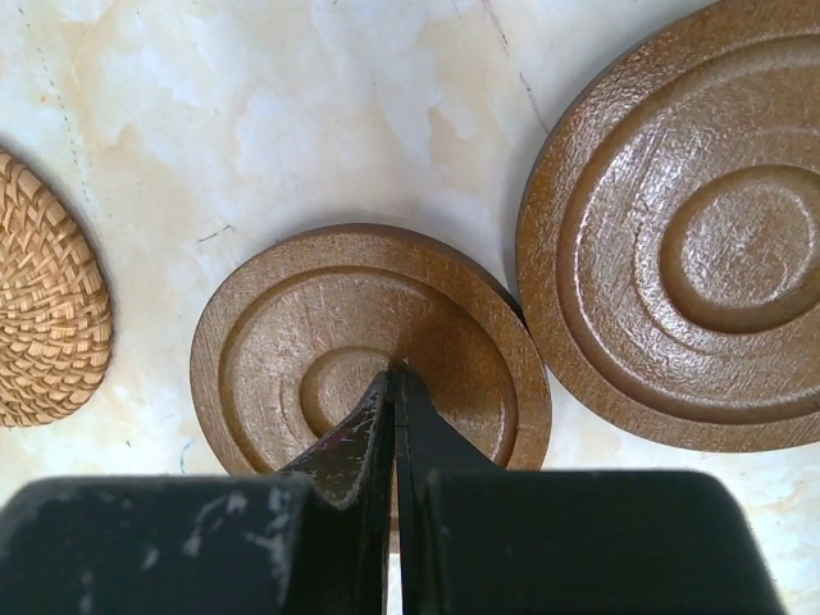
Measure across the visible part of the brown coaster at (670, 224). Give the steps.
Actual size ≈ 10.2 cm
Opposite edges: (668, 27), (668, 443)
Size in the image = 443 - 27 = 416 px
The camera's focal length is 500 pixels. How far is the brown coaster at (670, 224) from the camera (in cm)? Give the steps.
Depth = focal length * actual size / size in the image = 500 * 10.2 / 416 = 12.3 cm
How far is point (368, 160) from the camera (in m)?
0.132
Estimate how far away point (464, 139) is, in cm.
12.6
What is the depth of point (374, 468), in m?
0.079
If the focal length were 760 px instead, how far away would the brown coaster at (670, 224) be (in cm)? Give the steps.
Depth = focal length * actual size / size in the image = 760 * 10.2 / 416 = 18.6 cm
